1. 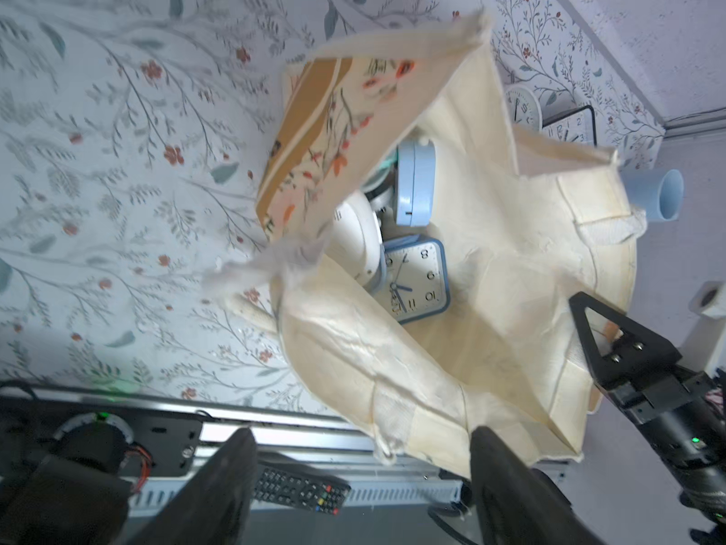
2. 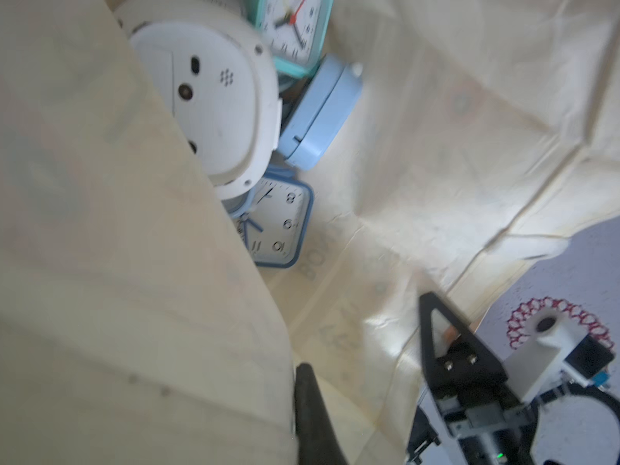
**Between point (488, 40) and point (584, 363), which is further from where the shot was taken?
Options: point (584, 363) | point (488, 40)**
point (584, 363)

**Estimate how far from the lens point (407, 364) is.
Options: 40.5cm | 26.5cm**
26.5cm

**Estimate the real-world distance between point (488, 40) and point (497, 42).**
0.5cm

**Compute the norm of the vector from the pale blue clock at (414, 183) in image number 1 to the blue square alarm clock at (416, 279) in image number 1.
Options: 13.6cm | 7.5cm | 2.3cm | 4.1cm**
13.6cm

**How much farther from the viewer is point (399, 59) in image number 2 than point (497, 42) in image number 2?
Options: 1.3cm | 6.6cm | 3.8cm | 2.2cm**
3.8cm

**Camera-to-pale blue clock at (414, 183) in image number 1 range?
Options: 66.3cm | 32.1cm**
32.1cm

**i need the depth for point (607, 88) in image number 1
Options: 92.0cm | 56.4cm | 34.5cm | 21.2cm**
56.4cm

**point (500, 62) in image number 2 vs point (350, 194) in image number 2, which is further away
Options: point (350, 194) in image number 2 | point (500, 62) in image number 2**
point (350, 194) in image number 2

